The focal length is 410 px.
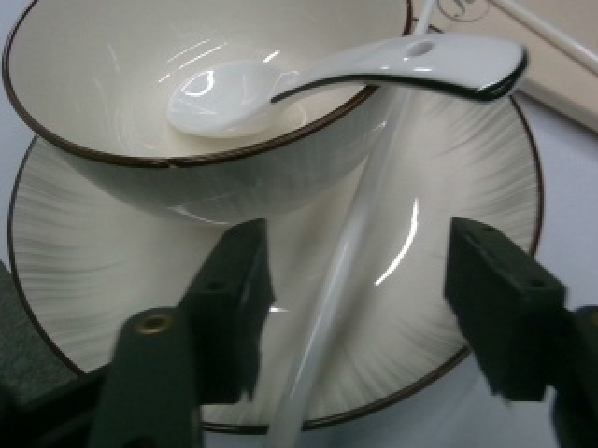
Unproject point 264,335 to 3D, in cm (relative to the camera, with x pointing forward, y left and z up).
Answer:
(13.7, 1.1, -3.7)

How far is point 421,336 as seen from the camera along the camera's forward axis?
12.2 centimetres

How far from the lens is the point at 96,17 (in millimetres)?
139

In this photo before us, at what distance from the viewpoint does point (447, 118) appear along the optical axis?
6.60 inches

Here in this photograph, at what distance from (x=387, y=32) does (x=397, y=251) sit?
2.94 inches

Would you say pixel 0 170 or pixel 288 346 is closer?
pixel 288 346

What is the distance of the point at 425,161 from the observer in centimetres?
16.6

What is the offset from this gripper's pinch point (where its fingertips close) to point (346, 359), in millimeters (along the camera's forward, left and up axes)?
(15, 0, -35)

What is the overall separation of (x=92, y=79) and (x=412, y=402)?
0.493 ft

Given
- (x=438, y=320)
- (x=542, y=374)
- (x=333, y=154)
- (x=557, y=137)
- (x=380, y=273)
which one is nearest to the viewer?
(x=542, y=374)

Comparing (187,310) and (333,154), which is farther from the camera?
(333,154)

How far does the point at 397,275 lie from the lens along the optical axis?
5.70 inches

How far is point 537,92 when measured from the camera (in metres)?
0.182

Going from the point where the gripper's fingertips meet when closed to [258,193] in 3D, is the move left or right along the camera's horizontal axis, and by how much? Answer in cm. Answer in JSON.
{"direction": "left", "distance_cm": 2.6}

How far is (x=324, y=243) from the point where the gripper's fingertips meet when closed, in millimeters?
41

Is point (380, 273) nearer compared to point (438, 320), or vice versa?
point (438, 320)

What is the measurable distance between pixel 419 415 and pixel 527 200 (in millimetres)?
78

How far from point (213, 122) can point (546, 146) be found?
0.145 meters

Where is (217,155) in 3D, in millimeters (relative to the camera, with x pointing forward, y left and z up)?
(91, 18, 15)

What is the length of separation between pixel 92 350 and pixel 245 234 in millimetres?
67

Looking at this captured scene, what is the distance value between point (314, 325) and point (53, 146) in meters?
0.092

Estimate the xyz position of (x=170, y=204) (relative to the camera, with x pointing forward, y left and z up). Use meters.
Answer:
(0.106, 0.033, 0.005)

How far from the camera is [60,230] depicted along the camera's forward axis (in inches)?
5.92

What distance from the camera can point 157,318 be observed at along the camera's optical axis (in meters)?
0.070

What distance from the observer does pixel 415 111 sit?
0.175 metres

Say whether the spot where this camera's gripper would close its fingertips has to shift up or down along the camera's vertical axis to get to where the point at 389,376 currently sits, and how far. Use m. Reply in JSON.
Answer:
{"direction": "down", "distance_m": 0.035}

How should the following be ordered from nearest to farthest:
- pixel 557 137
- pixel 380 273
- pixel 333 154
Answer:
pixel 333 154 < pixel 380 273 < pixel 557 137
